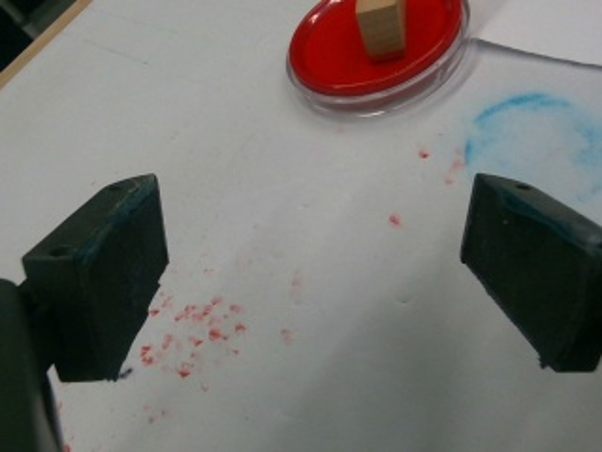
Q: Measure how far pixel [209, 168] and the small wooden stamp block at [380, 25] are from each other. Use meters.
A: 0.095 metres
Q: The small wooden stamp block at [380, 25] or pixel [277, 95]: which one is farther away from the camera?
A: Pixel [277, 95]
Q: Distance from camera to pixel [298, 396]: does it exceed 0.05 metres?
A: Yes
Q: Is pixel [209, 168] nearer the camera than pixel [200, 377] is?
A: No
Q: How far away does pixel [138, 83] sit from the point where this was shot (meters)?
A: 0.254 metres
Q: depth from camera for pixel [433, 44]
Use meters.
A: 0.158 metres
